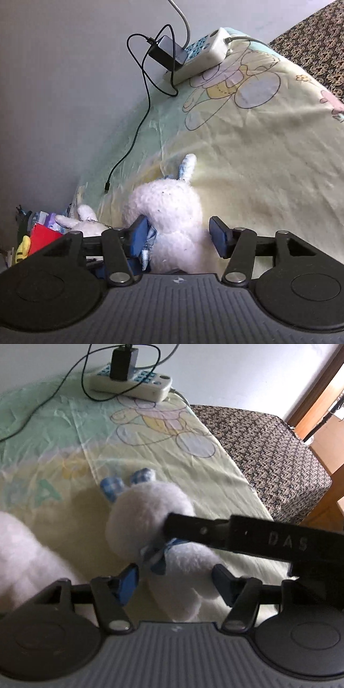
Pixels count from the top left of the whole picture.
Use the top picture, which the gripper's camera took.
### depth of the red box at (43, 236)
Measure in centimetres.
27.7 centimetres

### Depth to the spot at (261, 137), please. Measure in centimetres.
17.5 centimetres

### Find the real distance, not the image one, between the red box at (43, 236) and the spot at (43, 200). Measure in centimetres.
78.5 centimetres

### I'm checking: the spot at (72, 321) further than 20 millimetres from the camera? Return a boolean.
True

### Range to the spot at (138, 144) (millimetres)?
410 millimetres

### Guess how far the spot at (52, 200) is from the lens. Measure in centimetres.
90.5 centimetres

